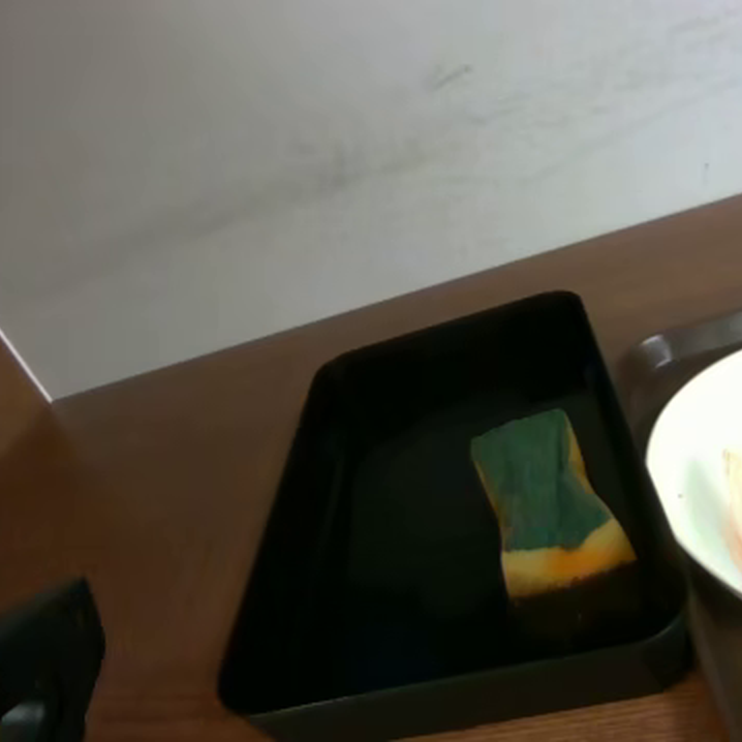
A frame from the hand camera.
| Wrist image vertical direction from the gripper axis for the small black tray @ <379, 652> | Down |
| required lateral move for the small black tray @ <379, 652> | Left |
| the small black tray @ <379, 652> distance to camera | 12.0 inches |
